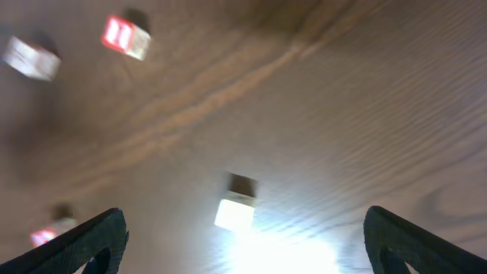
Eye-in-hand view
**Give your best guess for how wide the white block seen at column 233, row 219 is.**
1.4 inches

**So how far away from us is the white block seen at column 233, row 219 in this picture?**
9.6 inches

